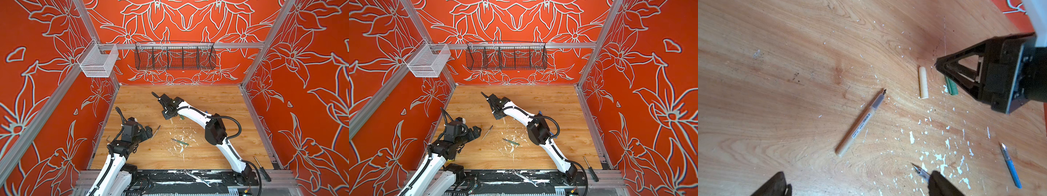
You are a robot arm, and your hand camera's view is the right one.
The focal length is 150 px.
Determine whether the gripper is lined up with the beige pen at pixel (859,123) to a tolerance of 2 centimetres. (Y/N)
N

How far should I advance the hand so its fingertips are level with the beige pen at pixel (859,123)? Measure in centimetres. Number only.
11.4

